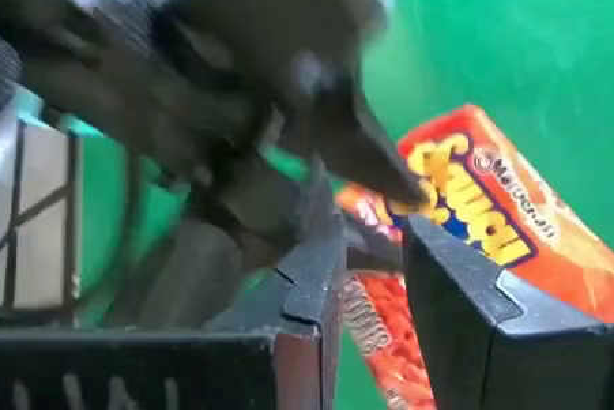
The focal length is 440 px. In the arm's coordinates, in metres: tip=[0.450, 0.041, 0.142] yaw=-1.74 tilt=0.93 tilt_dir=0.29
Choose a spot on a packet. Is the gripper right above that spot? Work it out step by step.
Packet: at (522, 240)
Going straight down, the gripper lands at: (504, 306)
Gap right in the image ≈ 0.019 m
Gap up in the image ≈ 0.019 m
Image right, in the arm's axes = (cos(yaw), sin(yaw)) = (cos(-1.74), sin(-1.74)) = (-0.168, -0.986)
Image up, in the arm's axes = (-sin(yaw), cos(yaw)) = (0.986, -0.168)
Move = gap right × image right + gap up × image up = 0.019 × (-0.168, -0.986) + 0.019 × (0.986, -0.168) = (0.016, -0.022) m
Goal = tip + move = (0.450, 0.041) + (0.016, -0.022) = (0.466, 0.019) m
Distance to move = √(0.016² + (-0.022)²) = 0.027 m
Lined up (within 0.02 m)? 0.027 ≥ 0.02, so no
